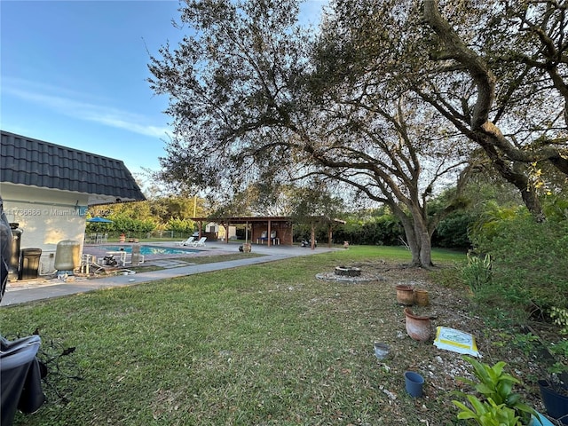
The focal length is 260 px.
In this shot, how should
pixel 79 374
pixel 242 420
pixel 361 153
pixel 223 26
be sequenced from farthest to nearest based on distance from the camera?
pixel 361 153 > pixel 223 26 > pixel 79 374 > pixel 242 420

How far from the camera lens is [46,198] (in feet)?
23.0

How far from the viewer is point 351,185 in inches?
445

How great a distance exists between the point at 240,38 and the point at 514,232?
6415 millimetres

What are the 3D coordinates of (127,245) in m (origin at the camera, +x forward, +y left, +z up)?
(19.56, 11.97, -2.48)

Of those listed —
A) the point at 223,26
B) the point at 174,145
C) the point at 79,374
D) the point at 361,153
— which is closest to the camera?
the point at 79,374

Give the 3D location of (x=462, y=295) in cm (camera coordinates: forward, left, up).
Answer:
(612, -427, -196)

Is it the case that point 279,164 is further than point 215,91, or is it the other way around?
point 279,164

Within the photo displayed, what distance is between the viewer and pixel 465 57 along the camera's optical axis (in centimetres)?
349

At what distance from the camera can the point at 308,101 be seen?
5.60 metres

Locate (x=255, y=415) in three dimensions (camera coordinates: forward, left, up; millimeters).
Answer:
(2160, 243, -1711)

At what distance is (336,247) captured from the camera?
985 inches

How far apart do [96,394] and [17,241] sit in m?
6.42

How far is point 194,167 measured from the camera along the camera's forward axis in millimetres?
7172

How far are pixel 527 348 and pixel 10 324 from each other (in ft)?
21.0

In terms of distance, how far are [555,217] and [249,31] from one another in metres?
6.49

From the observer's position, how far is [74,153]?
719 cm

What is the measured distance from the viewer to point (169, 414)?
2.14m

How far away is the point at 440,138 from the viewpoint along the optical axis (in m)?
8.21

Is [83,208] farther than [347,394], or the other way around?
[83,208]

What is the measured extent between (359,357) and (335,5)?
5.92 metres

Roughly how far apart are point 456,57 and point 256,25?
4.18 meters

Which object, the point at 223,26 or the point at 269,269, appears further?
the point at 269,269
